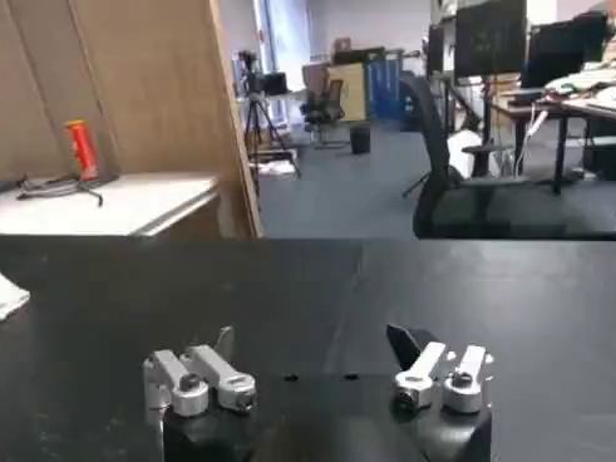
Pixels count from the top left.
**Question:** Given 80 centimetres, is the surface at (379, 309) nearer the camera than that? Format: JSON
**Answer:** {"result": true}

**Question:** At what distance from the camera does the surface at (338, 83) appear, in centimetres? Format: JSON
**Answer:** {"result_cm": 663.4}

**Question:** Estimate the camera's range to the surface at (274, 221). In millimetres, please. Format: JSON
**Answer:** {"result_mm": 3357}

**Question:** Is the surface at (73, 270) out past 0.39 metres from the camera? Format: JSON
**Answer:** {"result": true}

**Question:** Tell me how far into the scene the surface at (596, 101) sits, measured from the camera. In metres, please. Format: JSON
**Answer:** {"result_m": 1.775}

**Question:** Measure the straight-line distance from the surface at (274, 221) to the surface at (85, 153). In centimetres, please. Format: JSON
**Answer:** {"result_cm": 196.8}

